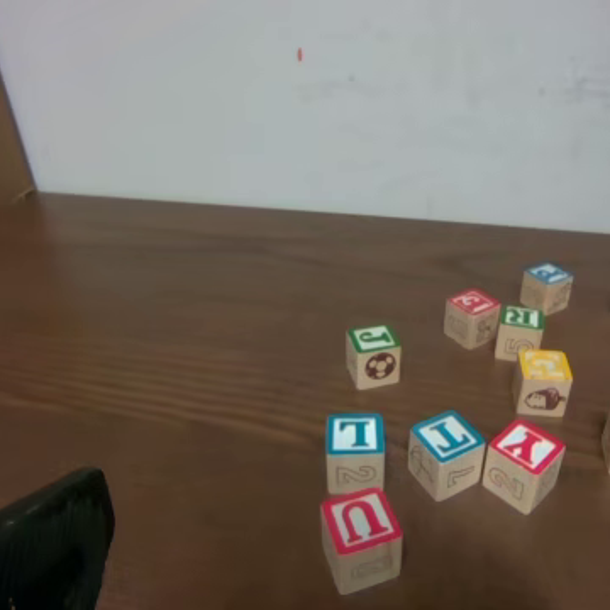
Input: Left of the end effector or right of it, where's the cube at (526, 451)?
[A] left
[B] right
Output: [B] right
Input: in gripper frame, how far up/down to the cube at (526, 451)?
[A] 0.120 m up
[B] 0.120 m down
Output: [B] 0.120 m down
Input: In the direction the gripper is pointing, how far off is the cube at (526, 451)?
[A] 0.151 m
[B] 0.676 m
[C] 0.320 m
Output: [A] 0.151 m
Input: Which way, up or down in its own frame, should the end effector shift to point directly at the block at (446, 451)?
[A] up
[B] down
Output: [B] down
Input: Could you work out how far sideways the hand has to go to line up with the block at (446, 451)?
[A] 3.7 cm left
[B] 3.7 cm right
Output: [B] 3.7 cm right
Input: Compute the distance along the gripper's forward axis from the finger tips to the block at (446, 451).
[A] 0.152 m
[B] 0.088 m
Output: [A] 0.152 m
